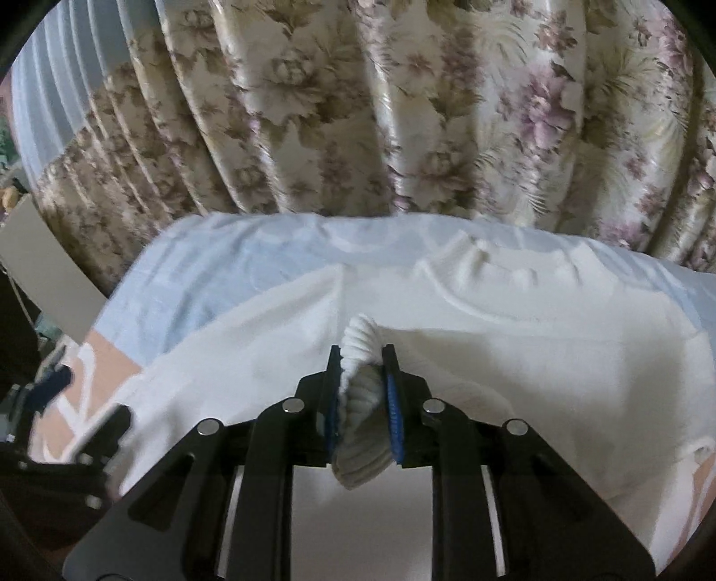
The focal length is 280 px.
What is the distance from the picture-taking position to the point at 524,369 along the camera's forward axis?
0.156m

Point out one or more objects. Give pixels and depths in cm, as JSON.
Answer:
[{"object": "sweater", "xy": [515, 357], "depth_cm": 16.3}, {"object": "cuff", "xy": [360, 344], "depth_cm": 11.2}]

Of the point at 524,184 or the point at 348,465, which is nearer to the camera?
the point at 348,465

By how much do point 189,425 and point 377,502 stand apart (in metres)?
0.152

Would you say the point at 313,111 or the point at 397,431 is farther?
the point at 313,111

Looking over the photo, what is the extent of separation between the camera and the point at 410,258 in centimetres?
24.5

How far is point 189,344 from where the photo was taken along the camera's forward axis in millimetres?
220

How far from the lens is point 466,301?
20.0cm

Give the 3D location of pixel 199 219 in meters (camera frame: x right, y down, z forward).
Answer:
(-0.247, -0.104, 0.371)

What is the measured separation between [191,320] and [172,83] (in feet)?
1.653

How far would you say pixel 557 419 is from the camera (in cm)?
12.8

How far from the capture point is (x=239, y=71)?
0.293 metres

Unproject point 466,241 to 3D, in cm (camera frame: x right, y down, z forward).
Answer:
(9.8, -4.0, 23.6)

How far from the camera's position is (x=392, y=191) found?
1.577 feet

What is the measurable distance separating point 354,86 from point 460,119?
19.3cm

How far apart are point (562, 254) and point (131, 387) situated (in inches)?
17.75

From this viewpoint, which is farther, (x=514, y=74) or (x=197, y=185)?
(x=197, y=185)

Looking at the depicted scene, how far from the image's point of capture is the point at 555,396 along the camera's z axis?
0.138 m
